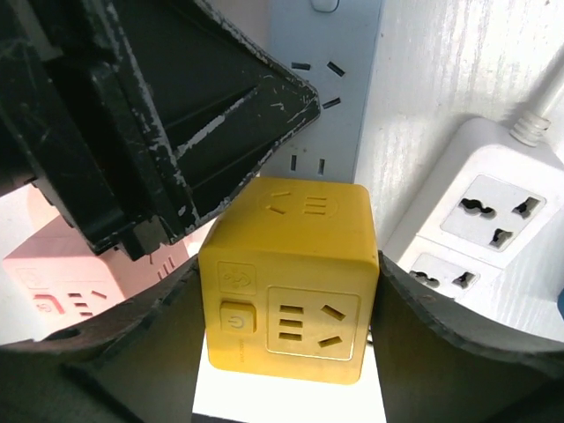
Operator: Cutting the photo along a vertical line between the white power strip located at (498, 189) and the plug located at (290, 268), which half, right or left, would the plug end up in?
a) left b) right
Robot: a)
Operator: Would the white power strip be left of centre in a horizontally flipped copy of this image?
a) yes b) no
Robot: a)
